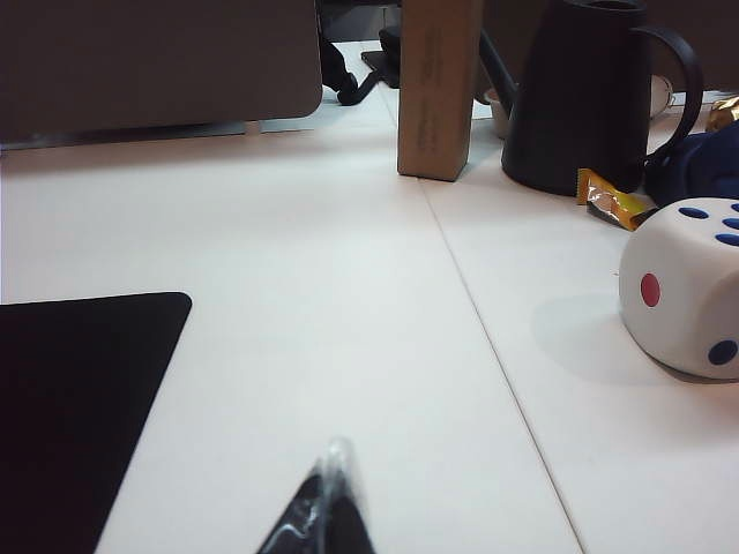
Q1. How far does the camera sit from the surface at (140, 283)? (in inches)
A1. 16.3 in

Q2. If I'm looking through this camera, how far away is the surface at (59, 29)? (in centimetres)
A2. 63.5 cm

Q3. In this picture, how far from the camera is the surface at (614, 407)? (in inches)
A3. 11.3 in

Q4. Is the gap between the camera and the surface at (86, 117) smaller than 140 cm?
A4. yep

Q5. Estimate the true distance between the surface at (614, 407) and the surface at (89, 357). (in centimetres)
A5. 31.8 cm

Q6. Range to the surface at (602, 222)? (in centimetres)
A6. 47.1 cm

